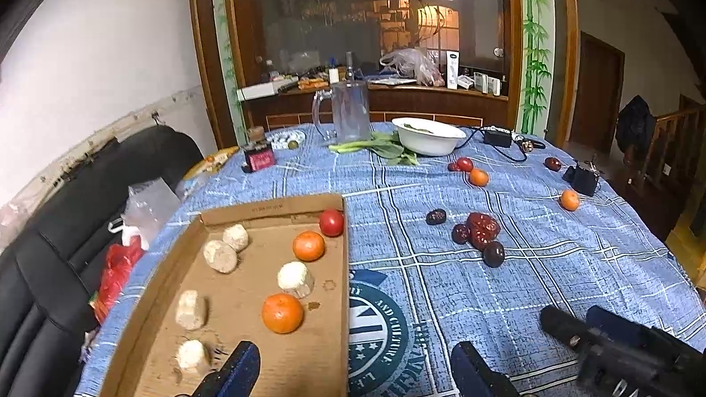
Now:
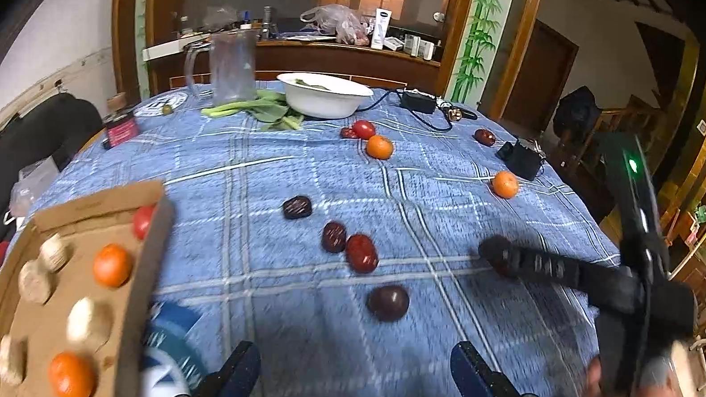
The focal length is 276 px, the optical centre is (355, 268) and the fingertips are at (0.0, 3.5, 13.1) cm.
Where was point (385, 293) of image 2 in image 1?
[499, 266]
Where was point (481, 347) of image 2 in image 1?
[560, 299]
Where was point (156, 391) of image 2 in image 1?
[360, 319]
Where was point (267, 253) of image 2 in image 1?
[423, 243]
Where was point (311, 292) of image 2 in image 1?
[456, 264]
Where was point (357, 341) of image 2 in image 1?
[487, 290]
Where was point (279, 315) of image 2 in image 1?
[439, 276]
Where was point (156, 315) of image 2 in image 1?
[351, 276]
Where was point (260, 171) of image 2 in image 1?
[402, 193]
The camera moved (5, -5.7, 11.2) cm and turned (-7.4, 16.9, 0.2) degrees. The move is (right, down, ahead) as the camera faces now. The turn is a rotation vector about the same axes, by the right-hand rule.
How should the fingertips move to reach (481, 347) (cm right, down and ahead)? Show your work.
In image 1: (560, 299)
Lens distortion: large, but it mostly cancels out here
With the camera's turn undone = (560, 299) rotated by (7.4, -16.9, -0.2) degrees = (453, 261)
Shift in y = 261 − 347 = -86 px
Pixels from centre = 261 − 268 = -7 px
Depth = (focal length × move down − pixels from centre × move ahead) ÷ shift = (276 × (-5.7) − (-7) × 11.2) ÷ (-86) = (-1573.2 − (-78.4)) ÷ (-86) = -1494.8 ÷ (-86) = 17.4 cm
Right of the camera ≈ 8.9 cm
Down from the camera ≈ 5.5 cm
Offset = (right, down, depth) − fingertips = (8.9, 5.5, 17.4) − (0.0, 3.5, 13.1) = (8.9, 2.0, 4.3) cm
Between the fingers? no
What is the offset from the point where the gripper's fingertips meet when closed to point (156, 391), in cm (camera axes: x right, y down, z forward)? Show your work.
In image 1: (360, 319)
Lens distortion: too large to triangulate
Estimated depth ≈ 11.7 cm
Right of the camera ≈ -11.6 cm
Down from the camera ≈ 7.1 cm
Offset = (right, down, depth) − fingertips = (-11.6, 7.1, 11.7) − (0.0, 3.5, 13.1) = (-11.6, 3.6, -1.4) cm
Between the fingers? no
